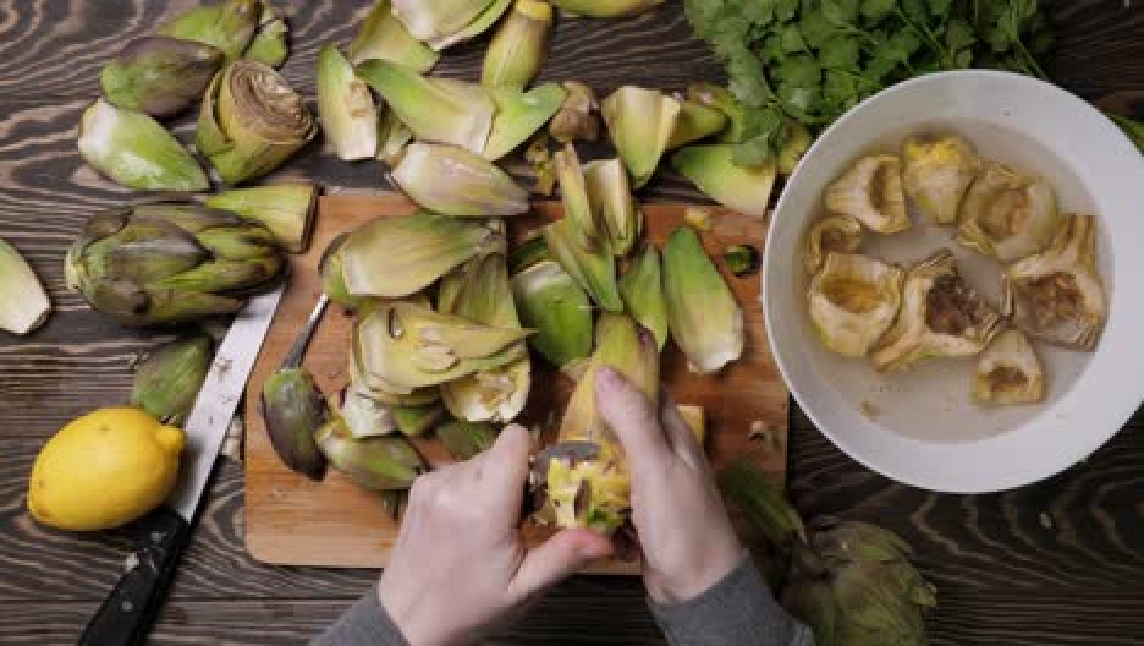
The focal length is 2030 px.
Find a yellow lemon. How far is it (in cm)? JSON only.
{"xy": [103, 471], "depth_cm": 102.4}
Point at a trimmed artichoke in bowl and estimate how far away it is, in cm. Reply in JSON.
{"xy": [1059, 289], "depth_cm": 101.2}
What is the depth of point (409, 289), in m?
1.04
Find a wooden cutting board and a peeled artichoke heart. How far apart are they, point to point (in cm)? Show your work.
Wooden cutting board: pixel (363, 517), depth ≈ 107.3 cm
Peeled artichoke heart: pixel (587, 426), depth ≈ 100.3 cm
Gap in the image plane ≈ 12.9 cm
Depth gap = 107.3 - 100.3 = 7.0 cm
Straight-line distance = sqrt(gap in the image plane^2 + depth gap^2) = sqrt(12.9^2 + 7.0^2) = 14.7 cm
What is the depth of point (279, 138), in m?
1.06
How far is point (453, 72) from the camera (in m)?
1.08
